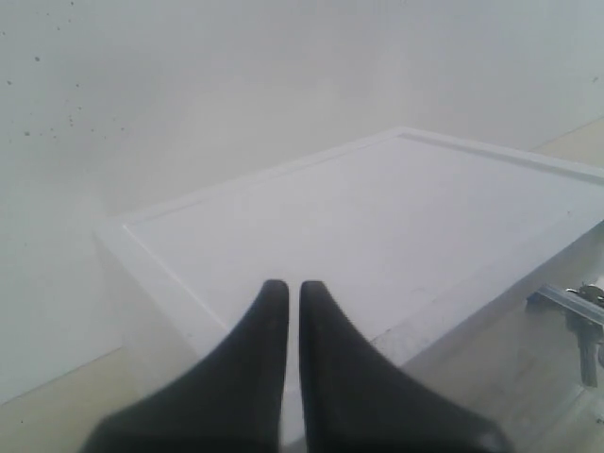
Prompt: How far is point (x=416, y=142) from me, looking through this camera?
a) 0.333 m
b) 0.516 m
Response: b

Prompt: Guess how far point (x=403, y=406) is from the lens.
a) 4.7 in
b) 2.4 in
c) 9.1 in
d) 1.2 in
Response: b

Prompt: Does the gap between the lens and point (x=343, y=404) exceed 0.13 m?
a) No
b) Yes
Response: a

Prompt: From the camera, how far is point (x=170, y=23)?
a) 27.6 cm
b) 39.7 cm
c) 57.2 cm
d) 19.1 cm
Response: b

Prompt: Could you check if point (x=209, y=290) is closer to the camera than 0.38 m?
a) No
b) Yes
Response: b

